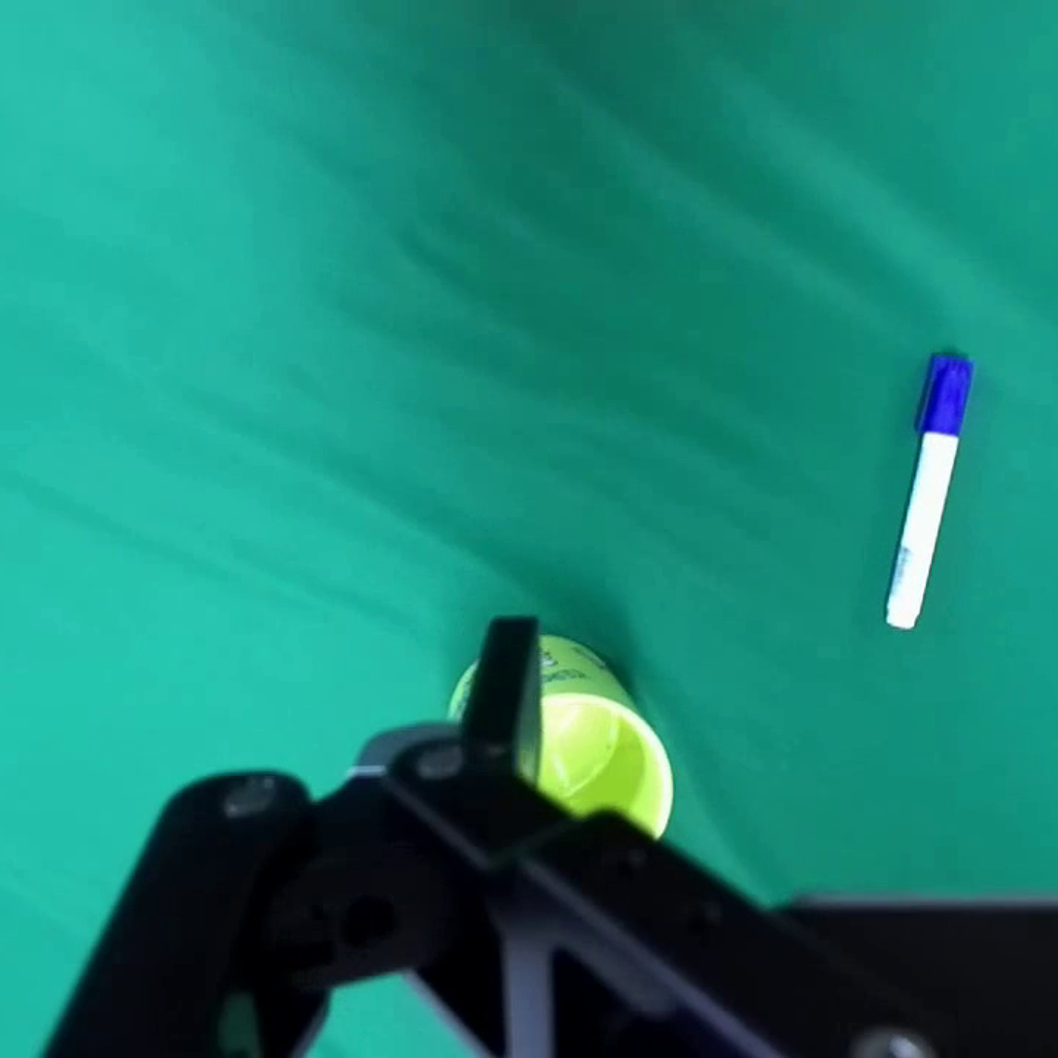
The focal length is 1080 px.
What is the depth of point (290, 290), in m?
0.454
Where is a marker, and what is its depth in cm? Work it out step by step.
Pixel: (930, 494)
Opposite edges: (901, 629), (952, 355)
Size in pixels = sqrt((952 - 901)^2 + (629 - 355)^2) = 279 px
Real size: about 13.5 cm
Distance = focal length * real size / size in pixels = 1080 * 13.5 / 279 = 52.3 cm
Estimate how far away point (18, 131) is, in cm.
42.3
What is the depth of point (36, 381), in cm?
43.9
